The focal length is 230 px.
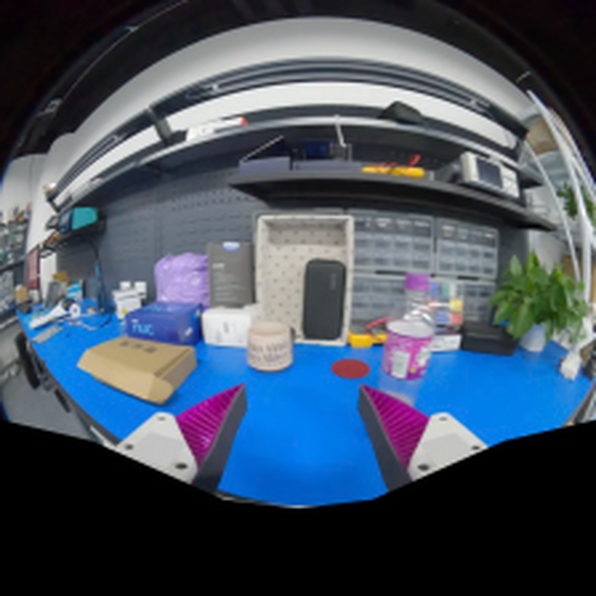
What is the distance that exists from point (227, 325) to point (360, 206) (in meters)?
0.61

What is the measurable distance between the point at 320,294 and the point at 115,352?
515 mm

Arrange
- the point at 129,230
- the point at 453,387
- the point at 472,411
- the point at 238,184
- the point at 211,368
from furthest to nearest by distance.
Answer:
the point at 129,230
the point at 238,184
the point at 211,368
the point at 453,387
the point at 472,411

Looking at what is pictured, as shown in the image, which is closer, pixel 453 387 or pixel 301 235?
pixel 453 387

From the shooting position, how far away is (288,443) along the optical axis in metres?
0.28

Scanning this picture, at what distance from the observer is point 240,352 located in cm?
57.3

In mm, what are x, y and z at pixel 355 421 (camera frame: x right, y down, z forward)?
(89, 196, 321)

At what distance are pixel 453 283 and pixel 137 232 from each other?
54.63 inches

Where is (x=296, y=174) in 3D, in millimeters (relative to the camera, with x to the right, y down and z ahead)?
(-5, -298, 510)

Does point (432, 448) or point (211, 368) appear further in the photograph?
point (211, 368)

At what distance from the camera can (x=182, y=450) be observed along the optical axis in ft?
0.23

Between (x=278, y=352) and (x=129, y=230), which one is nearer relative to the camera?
(x=278, y=352)

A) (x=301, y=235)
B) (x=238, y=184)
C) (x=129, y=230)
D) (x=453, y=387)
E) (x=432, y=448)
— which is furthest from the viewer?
(x=129, y=230)

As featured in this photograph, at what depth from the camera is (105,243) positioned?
101.8 centimetres

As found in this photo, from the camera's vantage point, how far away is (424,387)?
0.40m

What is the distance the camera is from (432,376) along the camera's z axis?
1.417 feet

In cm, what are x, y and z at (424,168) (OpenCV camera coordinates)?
(48.4, -49.4, 69.8)

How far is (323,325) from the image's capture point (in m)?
0.62

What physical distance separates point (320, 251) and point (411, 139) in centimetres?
50.2

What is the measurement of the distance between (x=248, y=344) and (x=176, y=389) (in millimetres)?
182

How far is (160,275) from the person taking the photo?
0.68 meters

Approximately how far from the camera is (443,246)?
60.6 centimetres

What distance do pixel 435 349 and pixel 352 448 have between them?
16.27 inches
